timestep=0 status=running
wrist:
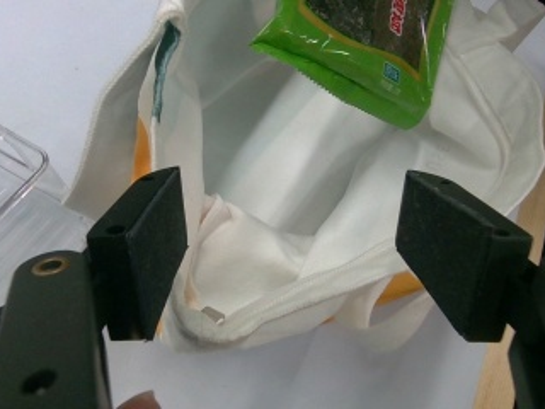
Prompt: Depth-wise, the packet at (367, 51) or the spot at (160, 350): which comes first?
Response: The packet at (367, 51).

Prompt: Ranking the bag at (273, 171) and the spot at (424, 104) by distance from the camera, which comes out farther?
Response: The bag at (273, 171).

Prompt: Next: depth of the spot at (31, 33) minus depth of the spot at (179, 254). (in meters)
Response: 0.223 meters.

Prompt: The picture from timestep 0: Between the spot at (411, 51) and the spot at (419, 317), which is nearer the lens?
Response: The spot at (411, 51).

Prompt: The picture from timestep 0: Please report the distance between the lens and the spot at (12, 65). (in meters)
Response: 0.307 meters.

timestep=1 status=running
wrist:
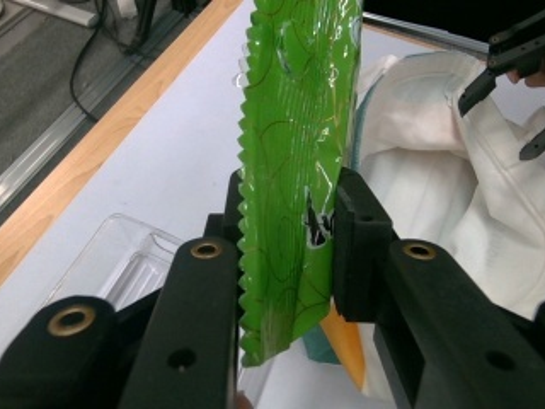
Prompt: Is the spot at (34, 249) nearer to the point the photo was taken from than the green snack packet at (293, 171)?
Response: No.

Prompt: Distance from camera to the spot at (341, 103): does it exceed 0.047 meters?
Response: Yes.

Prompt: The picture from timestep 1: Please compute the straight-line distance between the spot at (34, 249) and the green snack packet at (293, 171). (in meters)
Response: 0.386 meters.

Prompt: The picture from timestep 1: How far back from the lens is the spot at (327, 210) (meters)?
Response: 0.095 meters.

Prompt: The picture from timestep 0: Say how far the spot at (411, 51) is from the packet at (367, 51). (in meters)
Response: 0.034 meters.

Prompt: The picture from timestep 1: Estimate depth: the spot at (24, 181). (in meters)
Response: 1.160 meters.

